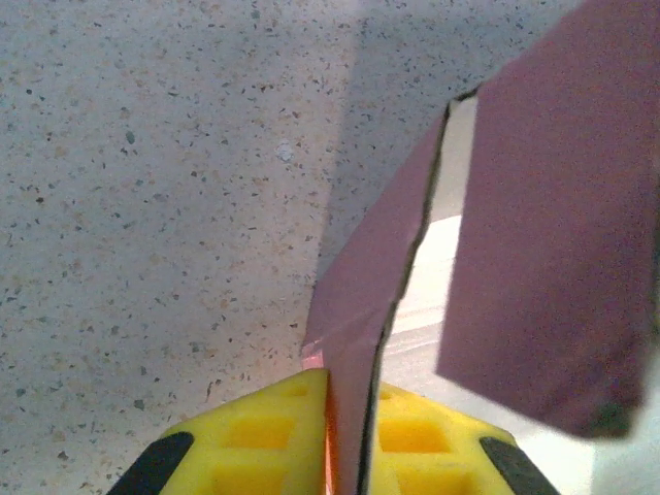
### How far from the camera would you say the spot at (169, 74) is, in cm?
Roughly 17.4 centimeters.

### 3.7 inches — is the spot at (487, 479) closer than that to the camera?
yes

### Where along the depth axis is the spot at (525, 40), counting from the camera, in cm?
Roughly 23.2 centimeters.

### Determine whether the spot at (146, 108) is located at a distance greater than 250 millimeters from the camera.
no

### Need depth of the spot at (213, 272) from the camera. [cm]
Maybe 16.2 centimeters.

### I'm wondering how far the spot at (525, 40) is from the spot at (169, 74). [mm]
Estimated: 198 millimeters.

